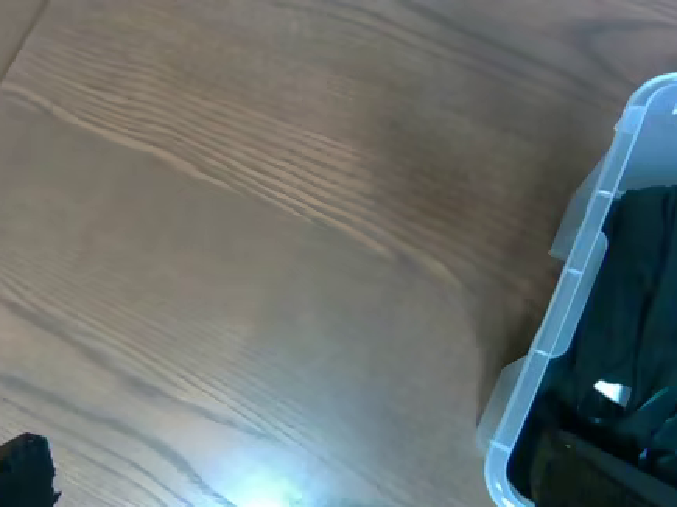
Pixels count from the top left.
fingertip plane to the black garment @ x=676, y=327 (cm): 19
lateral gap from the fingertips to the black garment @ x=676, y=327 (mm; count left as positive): -236
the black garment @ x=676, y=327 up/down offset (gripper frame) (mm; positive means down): 84
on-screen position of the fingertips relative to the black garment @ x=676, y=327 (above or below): below
